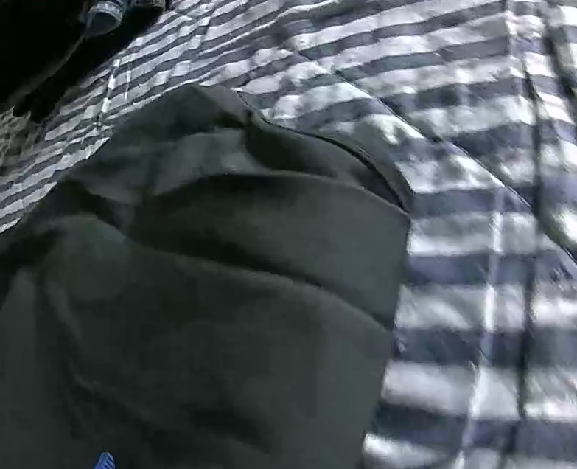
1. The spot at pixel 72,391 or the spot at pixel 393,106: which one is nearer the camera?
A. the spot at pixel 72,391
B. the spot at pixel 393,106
A
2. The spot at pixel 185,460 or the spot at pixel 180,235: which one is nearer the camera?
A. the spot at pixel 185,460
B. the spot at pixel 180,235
A
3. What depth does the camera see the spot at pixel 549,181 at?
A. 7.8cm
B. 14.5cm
B
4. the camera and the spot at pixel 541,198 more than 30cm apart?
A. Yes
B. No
B
